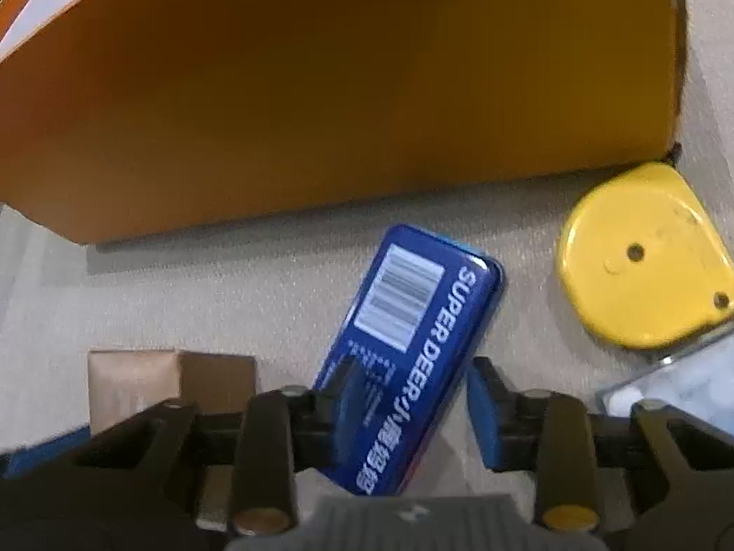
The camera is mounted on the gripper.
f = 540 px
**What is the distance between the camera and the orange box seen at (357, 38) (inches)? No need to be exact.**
5 in from the camera.

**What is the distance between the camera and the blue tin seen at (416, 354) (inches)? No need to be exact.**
6 in from the camera.

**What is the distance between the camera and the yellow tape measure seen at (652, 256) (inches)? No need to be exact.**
6 in from the camera.

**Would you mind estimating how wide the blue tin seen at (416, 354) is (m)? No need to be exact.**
It measures about 0.04 m.

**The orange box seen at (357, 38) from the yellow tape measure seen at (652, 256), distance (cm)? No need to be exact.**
Roughly 10 cm in a straight line.

